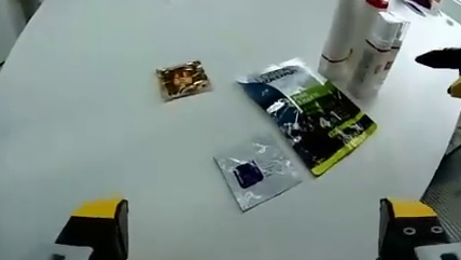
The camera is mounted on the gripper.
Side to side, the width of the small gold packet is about 6.2 centimeters.
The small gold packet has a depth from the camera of 29.2 centimeters.
